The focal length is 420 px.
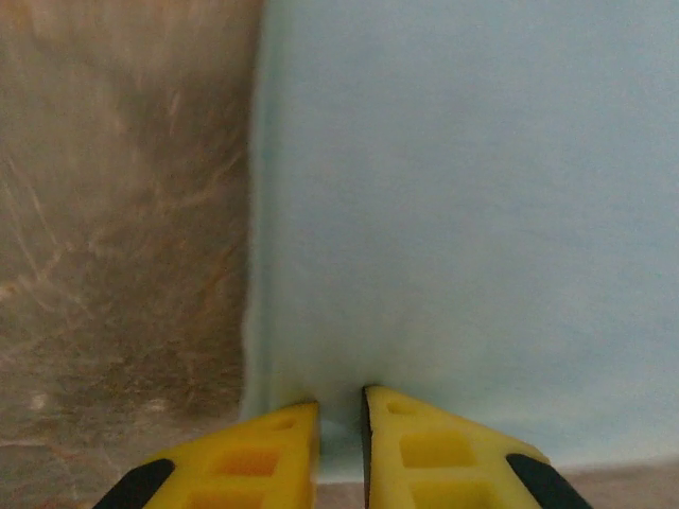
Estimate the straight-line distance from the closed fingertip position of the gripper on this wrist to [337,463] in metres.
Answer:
0.018

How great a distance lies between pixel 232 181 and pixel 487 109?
57 millimetres

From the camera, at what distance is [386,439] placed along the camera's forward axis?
0.069 meters

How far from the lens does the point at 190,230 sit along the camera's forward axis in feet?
0.273

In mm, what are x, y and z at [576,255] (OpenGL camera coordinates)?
(62, 0, -105)

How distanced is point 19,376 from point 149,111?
0.058 metres

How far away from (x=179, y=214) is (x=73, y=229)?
19 mm

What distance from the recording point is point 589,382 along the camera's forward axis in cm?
11.8

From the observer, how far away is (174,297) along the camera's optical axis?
0.283 feet

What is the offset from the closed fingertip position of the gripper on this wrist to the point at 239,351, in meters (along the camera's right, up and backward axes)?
(-0.023, 0.013, 0.000)

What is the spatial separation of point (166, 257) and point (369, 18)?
0.062 metres

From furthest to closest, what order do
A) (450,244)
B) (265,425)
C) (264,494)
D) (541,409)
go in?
1. (541,409)
2. (450,244)
3. (265,425)
4. (264,494)

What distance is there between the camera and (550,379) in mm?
114

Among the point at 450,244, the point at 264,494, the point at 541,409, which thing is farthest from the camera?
the point at 541,409

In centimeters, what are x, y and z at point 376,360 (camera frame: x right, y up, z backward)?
(1.0, -2.5, -9.8)

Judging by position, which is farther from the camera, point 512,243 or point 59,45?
point 512,243

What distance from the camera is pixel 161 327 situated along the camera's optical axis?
0.287 ft

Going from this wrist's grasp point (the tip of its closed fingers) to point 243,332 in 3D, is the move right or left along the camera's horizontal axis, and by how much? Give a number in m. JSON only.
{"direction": "left", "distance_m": 0.021}

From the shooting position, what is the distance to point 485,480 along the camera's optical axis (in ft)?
0.188

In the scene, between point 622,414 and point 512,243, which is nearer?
point 512,243

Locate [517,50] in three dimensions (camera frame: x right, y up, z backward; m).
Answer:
(0.039, 0.044, -0.088)

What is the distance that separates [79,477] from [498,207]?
11.3 centimetres

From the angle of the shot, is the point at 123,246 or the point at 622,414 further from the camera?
the point at 622,414

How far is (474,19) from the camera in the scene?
0.283 feet

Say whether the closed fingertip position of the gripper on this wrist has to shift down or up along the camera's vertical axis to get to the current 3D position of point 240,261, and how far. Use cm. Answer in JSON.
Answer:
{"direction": "up", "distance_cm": 3.3}

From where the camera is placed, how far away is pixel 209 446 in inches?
2.72
